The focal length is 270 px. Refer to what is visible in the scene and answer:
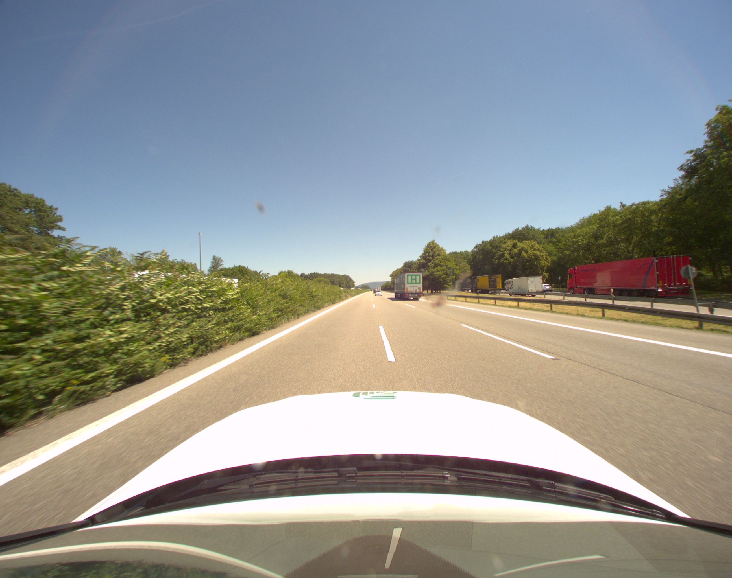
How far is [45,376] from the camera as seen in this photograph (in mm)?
3329

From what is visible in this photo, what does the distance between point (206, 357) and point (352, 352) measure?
3.43 meters

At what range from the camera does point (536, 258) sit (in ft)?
231

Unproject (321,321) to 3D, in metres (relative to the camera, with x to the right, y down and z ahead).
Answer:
(-2.50, 1.69, 13.90)

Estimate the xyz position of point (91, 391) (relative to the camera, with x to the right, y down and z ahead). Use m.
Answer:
(-4.13, 1.52, 4.04)

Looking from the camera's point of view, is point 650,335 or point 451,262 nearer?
point 650,335

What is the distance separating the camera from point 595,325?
35.6 feet

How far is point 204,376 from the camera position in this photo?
5.03 metres

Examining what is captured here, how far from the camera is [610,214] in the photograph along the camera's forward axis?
42.2 meters

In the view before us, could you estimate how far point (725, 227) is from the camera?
30527mm

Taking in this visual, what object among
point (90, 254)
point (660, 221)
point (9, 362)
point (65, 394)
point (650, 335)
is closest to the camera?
point (9, 362)

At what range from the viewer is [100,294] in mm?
4908

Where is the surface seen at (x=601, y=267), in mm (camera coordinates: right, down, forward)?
(27577, -2333, 32708)

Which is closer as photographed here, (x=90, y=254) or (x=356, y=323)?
(x=90, y=254)

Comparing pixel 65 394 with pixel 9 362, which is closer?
pixel 9 362

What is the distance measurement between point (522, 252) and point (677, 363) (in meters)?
76.6

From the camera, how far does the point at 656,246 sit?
101 feet

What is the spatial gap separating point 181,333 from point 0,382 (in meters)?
3.08

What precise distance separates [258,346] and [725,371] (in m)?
9.72

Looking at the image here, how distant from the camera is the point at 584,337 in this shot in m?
8.23

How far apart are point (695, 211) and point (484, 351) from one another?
4200cm

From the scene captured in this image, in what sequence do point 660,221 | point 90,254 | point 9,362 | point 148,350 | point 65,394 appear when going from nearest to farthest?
1. point 9,362
2. point 65,394
3. point 148,350
4. point 90,254
5. point 660,221

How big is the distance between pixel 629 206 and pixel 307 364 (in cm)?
4650
